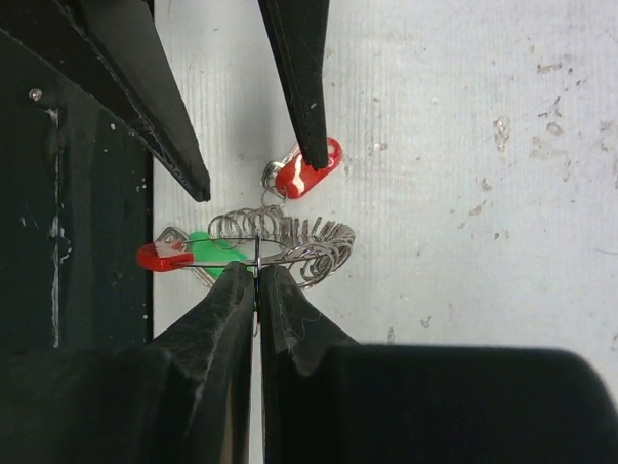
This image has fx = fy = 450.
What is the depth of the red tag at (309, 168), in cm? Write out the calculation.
Real size ≈ 2.3 cm
Endpoints: (297, 154), (320, 181)
Apparent size = √((320 − 297)² + (181 − 154)²) = 35 px
Depth = focal length × real size ÷ apparent size = 450 × 2.3 ÷ 35 = 29.6 cm
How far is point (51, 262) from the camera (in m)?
0.30
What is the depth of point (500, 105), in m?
0.28
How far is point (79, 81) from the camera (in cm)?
11.6
